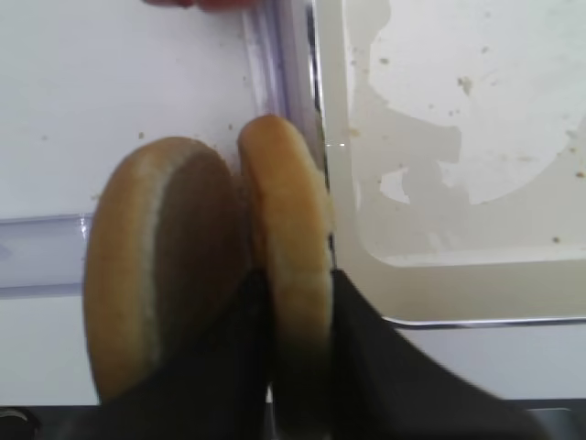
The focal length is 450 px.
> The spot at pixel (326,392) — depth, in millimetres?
Approx. 95 mm
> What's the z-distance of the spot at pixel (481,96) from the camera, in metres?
Approx. 0.150 m
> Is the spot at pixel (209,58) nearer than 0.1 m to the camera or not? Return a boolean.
False
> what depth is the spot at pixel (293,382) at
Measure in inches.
Approx. 3.7 in
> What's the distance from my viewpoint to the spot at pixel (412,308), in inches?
Approx. 6.3 in
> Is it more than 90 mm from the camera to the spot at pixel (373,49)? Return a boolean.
True
